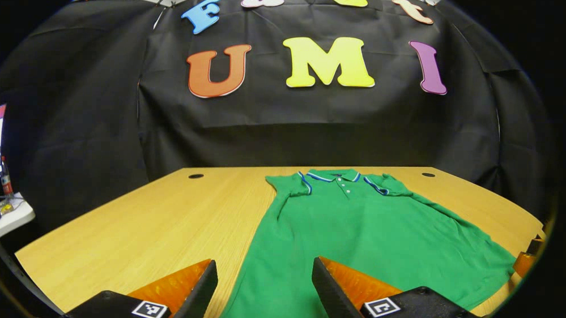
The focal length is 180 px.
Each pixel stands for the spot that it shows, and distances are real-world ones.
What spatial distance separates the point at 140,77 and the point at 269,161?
2.736ft

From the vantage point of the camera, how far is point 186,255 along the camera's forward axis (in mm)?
194

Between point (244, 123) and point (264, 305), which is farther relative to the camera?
point (244, 123)

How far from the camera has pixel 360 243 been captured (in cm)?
22.0

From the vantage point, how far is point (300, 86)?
650 millimetres

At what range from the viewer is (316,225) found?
0.922 feet

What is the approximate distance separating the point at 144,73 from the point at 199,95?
1.301 ft

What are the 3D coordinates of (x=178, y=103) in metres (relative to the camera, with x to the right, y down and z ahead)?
(-0.449, -0.294, 0.672)

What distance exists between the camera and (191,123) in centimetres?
69.1

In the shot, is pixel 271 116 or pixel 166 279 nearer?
pixel 166 279

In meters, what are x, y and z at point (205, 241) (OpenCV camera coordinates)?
(-0.118, 0.144, 0.235)

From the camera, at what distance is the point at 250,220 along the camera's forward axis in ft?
0.999

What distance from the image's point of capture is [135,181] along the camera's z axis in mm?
658

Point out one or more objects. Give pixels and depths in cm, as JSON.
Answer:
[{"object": "shirt", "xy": [354, 241], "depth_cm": 22.7}, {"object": "worktop", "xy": [150, 236], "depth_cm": 22.5}]

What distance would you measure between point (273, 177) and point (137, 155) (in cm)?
69.4

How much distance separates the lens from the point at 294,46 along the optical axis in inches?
24.38

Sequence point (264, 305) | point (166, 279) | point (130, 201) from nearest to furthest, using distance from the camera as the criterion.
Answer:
1. point (166, 279)
2. point (264, 305)
3. point (130, 201)

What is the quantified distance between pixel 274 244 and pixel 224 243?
3.04 inches
